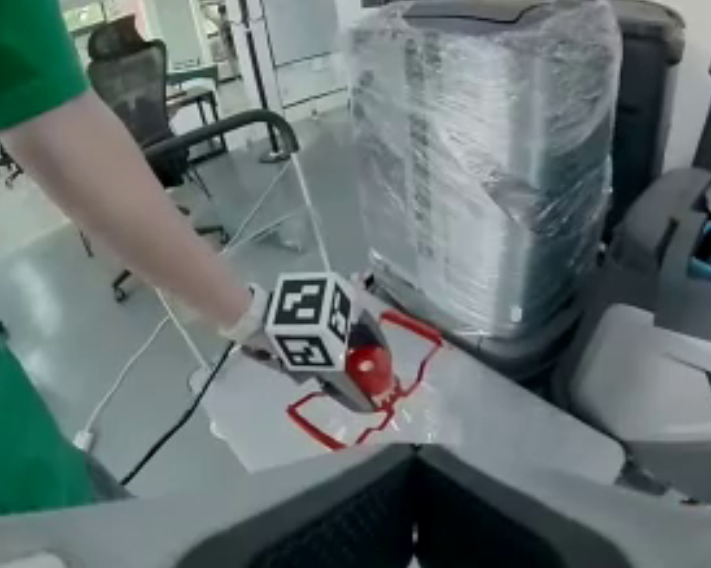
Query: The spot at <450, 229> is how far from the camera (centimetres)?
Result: 95.2 centimetres
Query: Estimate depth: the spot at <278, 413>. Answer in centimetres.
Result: 105.7 centimetres
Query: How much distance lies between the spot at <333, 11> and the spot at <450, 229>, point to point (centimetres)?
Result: 343.4 centimetres
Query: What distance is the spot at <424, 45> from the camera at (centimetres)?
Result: 74.7 centimetres
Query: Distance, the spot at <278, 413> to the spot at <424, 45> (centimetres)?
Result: 97.7 centimetres
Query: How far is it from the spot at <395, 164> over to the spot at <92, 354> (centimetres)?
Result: 153.5 centimetres
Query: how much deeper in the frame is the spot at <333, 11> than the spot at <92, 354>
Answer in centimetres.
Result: 169.4 centimetres
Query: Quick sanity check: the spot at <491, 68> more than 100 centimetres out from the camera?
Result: no
